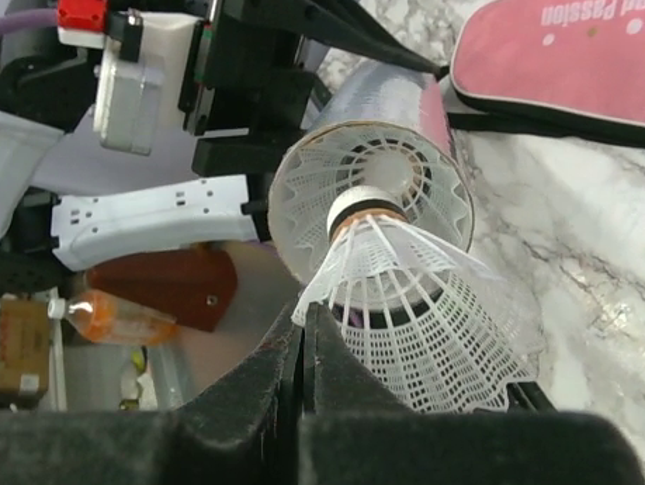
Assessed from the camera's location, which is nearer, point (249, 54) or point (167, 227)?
point (249, 54)

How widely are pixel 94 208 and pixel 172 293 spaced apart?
266mm

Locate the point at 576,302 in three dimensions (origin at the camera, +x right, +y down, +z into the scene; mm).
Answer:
(197, 47, 424)

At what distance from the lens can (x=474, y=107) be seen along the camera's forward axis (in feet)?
1.70

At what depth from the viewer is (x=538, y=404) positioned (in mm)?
424

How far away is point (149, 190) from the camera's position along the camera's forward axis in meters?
0.55

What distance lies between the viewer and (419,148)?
0.19m

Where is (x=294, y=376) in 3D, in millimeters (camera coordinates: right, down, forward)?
(-5, 22, 93)

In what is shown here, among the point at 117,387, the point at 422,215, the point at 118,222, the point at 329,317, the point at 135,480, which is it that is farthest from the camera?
the point at 117,387

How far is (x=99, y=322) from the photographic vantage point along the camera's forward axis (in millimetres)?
868

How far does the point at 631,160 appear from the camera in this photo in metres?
0.41

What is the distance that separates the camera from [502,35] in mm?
503

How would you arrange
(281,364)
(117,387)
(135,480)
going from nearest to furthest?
(135,480) < (281,364) < (117,387)

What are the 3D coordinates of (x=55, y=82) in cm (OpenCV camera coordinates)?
(-16.9, -10.1, 34.9)

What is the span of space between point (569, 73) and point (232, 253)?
55.9cm

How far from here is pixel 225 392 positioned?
0.09 meters

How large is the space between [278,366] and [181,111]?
23.8cm

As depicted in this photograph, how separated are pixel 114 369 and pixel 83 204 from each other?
7.252ft

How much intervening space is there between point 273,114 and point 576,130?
0.835 feet

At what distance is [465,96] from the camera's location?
1.700 feet

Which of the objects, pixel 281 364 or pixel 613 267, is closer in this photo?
pixel 281 364

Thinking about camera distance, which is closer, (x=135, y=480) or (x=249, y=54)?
(x=135, y=480)

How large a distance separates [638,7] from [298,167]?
35.4cm
